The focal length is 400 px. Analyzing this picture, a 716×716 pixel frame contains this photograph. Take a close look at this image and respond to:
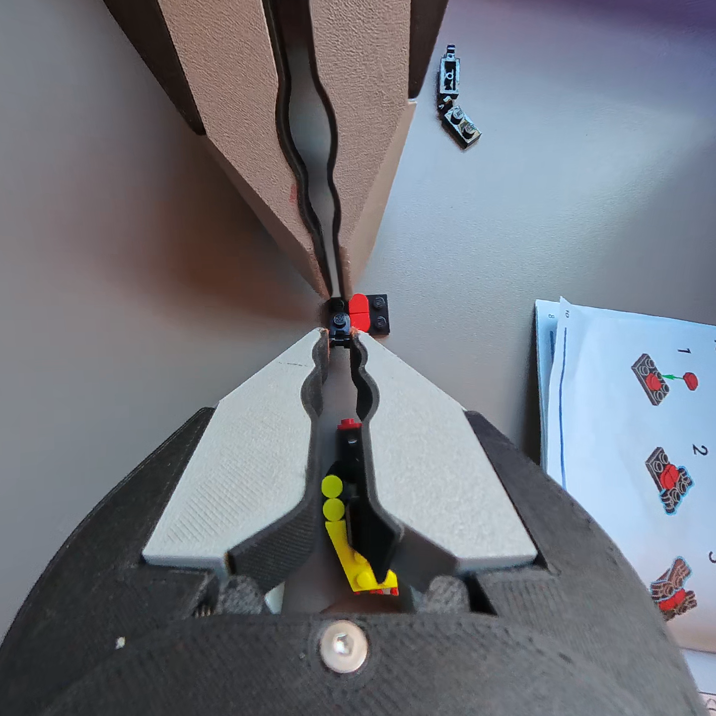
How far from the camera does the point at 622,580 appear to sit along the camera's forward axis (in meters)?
0.062

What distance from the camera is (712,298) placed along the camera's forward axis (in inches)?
6.85

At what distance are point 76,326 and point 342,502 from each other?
0.416ft

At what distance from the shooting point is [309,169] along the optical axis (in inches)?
6.80

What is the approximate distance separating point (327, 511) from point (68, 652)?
0.097 metres

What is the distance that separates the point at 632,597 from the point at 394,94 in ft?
0.395

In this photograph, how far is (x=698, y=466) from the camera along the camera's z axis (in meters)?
0.147

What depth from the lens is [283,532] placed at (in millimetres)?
67

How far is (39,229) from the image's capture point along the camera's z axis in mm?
162

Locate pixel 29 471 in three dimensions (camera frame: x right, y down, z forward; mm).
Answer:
(-128, 44, 148)

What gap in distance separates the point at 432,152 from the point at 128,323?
0.146 m

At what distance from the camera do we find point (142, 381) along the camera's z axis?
0.511ft

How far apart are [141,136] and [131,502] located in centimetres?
16.5

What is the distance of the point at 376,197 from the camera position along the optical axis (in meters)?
0.125

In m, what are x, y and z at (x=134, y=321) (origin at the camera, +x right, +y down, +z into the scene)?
(-0.091, -0.015, 0.159)

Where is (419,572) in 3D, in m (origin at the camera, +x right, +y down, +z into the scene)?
(0.010, 0.037, 0.068)

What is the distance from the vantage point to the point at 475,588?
0.060 m

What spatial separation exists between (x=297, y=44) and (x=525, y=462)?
19.5 cm
